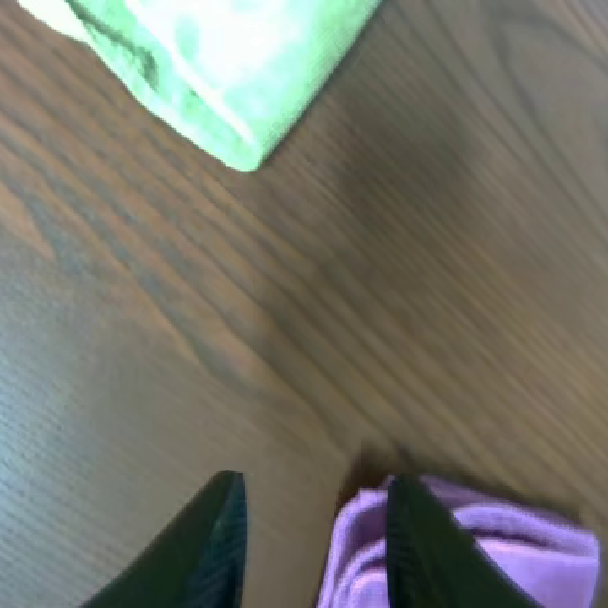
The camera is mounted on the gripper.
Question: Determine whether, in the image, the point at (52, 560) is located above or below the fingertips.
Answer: The point at (52, 560) appears below the fingertips in the image.

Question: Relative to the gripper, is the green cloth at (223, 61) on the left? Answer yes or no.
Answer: yes

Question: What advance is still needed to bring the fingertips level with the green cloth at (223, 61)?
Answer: Something like 15.7 cm.

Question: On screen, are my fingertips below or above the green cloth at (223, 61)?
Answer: The fingertips appear below the green cloth at (223, 61) in the photo.

